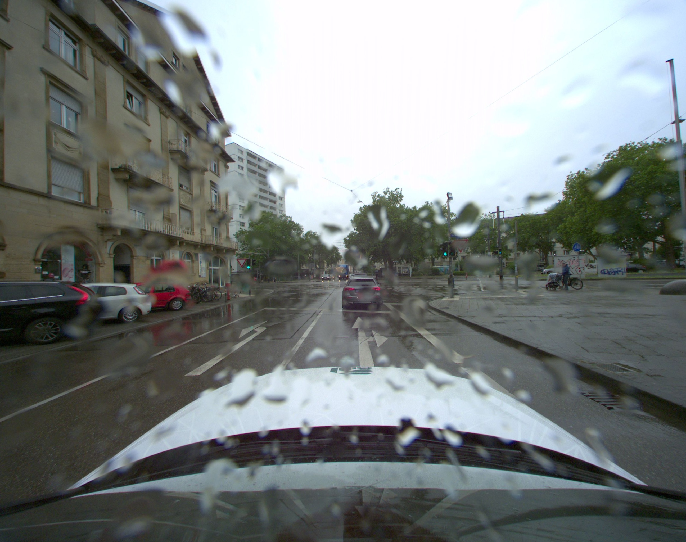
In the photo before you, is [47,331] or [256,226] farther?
[256,226]

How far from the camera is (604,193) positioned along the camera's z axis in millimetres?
43037

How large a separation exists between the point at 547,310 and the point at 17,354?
1420 cm

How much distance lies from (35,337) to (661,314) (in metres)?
16.3

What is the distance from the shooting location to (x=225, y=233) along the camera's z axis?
29.8m

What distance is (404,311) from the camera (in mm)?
10074

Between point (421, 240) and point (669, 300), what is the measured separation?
45.8 m

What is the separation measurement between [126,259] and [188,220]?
727cm

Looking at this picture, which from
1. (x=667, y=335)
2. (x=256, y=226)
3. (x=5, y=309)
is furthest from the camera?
(x=256, y=226)

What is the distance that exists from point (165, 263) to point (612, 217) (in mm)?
59552

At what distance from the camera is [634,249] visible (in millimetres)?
57043

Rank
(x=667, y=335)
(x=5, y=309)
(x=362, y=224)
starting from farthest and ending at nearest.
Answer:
(x=362, y=224), (x=5, y=309), (x=667, y=335)

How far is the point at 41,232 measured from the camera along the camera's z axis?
11.9m

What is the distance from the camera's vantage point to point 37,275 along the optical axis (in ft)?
38.2

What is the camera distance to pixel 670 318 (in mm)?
6009

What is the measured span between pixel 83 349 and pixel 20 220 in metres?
8.94

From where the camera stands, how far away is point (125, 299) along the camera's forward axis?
9.59 metres

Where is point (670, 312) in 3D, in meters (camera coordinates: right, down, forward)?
(8.42, 1.10, 6.69)

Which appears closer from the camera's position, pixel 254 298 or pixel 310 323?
pixel 310 323

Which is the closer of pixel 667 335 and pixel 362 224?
pixel 667 335

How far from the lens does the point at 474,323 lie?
7025 mm

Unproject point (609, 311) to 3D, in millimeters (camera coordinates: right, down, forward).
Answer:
(7327, 1174, 7193)

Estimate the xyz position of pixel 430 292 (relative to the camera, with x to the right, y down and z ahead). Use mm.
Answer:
(5856, 1619, 18045)
